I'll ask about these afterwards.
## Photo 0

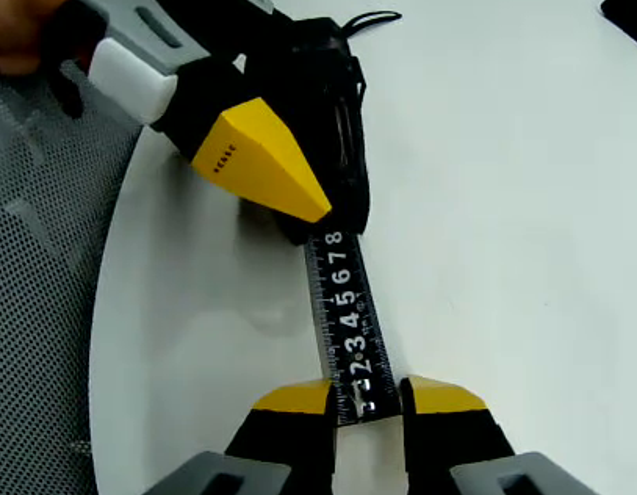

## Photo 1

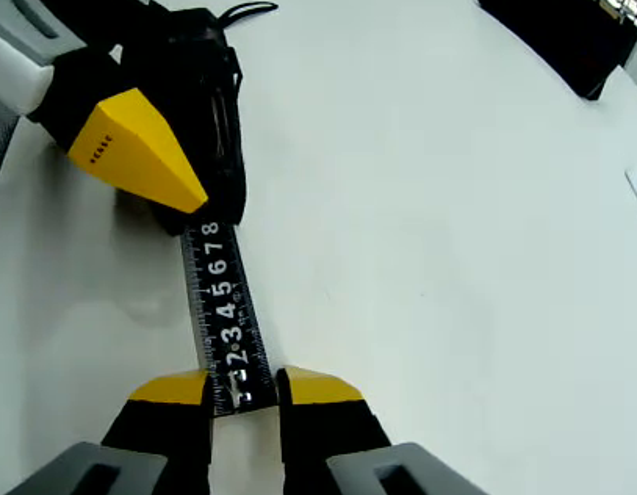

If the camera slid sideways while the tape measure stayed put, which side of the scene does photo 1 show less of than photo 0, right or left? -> left
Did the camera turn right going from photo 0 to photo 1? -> yes
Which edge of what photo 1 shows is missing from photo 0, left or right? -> right
